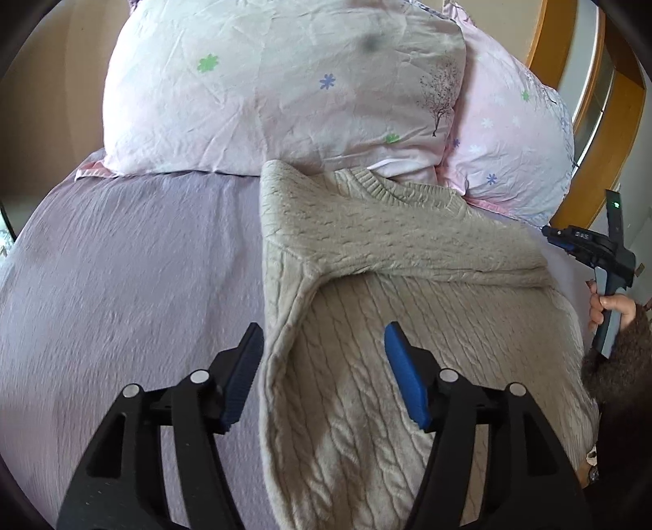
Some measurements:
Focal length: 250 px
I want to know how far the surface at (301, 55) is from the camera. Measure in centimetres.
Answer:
20.1 centimetres.
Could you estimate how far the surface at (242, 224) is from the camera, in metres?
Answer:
0.233 metres.
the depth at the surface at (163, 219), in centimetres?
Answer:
20.9 centimetres.
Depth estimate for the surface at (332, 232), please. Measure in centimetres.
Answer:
23.4 centimetres.
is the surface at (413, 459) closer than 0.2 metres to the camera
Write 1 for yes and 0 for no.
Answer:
1
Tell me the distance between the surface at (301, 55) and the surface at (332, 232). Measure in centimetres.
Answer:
20.4 centimetres.
